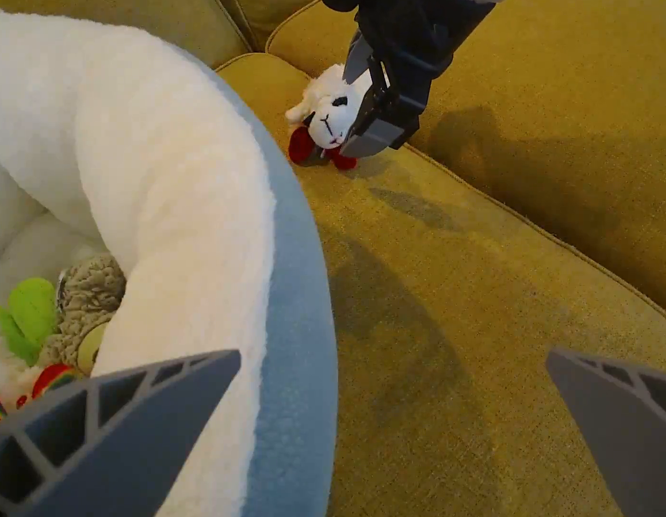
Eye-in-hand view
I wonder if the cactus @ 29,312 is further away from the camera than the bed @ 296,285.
Yes.
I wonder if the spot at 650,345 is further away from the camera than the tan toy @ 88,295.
Yes.
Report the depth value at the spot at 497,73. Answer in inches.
18.5 in.
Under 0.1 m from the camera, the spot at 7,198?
No.
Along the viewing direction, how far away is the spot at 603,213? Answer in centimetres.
37.6 cm.
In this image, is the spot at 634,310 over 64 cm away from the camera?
No.
